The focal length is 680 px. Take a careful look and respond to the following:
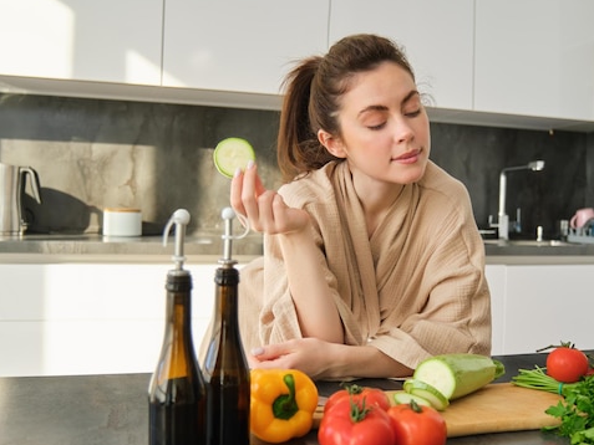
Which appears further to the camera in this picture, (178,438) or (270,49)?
(270,49)

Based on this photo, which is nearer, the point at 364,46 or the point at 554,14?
the point at 364,46

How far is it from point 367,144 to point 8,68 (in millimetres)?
1775

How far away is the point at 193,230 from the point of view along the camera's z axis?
10.5ft

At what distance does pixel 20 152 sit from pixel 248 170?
2.24 meters

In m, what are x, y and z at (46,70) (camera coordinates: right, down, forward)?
(-0.97, -0.59, 2.65)

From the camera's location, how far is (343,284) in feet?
4.95

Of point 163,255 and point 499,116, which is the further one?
point 499,116

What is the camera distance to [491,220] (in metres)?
3.58

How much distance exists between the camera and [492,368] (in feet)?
3.47

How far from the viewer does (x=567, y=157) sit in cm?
377

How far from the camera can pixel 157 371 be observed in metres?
0.72

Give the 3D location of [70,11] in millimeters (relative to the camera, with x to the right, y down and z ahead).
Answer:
(-876, -816, 2650)

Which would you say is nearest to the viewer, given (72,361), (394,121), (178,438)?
(178,438)

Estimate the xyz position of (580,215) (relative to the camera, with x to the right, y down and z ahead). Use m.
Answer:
(1.44, -0.03, 3.44)

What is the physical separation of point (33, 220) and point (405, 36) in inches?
72.6

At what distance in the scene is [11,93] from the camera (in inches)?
119

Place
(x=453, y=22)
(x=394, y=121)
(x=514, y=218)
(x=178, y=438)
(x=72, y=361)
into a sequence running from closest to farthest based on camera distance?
(x=178, y=438) → (x=394, y=121) → (x=72, y=361) → (x=453, y=22) → (x=514, y=218)

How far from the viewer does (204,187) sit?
3.23 meters

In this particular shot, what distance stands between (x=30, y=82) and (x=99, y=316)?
3.40 feet

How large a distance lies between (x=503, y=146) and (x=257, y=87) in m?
1.52

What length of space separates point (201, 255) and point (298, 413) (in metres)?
1.80

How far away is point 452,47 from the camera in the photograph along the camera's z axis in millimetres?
3076
